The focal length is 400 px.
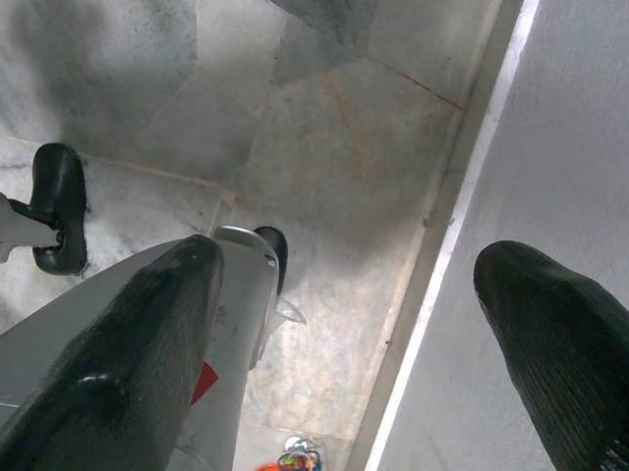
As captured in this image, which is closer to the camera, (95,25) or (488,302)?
(488,302)

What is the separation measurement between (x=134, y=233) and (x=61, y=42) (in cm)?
29.1

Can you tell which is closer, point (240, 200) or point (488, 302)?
point (488, 302)

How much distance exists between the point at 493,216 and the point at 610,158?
0.161 metres

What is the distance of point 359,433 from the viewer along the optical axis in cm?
64.9

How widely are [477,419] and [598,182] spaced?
0.232m

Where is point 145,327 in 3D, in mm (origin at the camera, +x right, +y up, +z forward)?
(-26, -15, 64)

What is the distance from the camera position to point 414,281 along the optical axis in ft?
1.994

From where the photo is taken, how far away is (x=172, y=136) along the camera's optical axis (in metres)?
0.600

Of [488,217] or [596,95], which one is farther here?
[488,217]

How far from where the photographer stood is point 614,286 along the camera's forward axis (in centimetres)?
26.4

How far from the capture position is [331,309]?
0.631 meters

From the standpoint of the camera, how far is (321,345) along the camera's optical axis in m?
0.638

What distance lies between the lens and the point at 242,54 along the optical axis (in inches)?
23.12

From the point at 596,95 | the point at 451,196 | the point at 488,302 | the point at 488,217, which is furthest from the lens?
the point at 451,196

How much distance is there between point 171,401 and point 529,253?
3.13 inches

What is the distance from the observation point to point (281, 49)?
0.587m

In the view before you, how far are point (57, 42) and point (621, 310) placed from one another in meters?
0.719

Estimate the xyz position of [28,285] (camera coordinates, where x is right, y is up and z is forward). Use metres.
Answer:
(-0.437, -0.085, 0.622)

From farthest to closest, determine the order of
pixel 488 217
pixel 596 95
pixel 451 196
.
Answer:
1. pixel 451 196
2. pixel 488 217
3. pixel 596 95

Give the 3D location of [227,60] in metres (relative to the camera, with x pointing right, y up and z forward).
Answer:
(-0.123, 0.249, 0.588)

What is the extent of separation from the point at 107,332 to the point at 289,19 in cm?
61.3

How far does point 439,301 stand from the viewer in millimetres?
528
